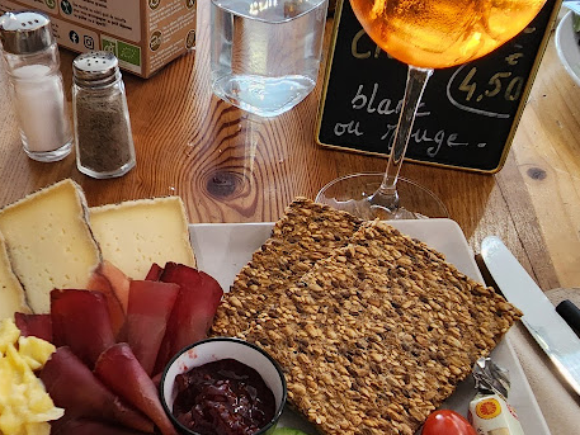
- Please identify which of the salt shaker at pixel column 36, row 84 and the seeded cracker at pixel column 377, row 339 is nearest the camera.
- The nearer one is the seeded cracker.
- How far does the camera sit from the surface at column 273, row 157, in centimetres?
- The camera is 62 centimetres from the surface at column 273, row 157.
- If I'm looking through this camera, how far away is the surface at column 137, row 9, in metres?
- About 0.61 metres from the camera.
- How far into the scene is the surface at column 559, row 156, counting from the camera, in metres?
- It's roughly 0.61 metres from the lens.
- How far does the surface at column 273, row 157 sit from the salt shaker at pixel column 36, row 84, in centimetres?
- They're about 14 centimetres apart.
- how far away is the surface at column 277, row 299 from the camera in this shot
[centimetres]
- About 50 centimetres from the camera.
